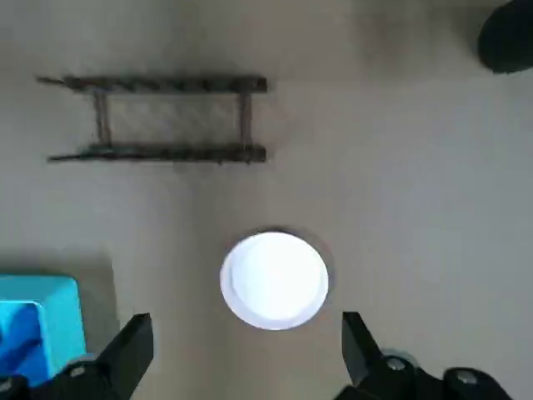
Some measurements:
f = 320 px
What left/right and up/down correction puts the dish rack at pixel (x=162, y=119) dead ahead of the jaws?
=> left: 16.4 cm and up: 14.4 cm
Which way should the end effector shift to line up with the IKEA plate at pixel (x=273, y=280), left or right?
=> right
Tool tip moves 20 cm along its heading. Still short of the IKEA plate afterwards?
=> yes
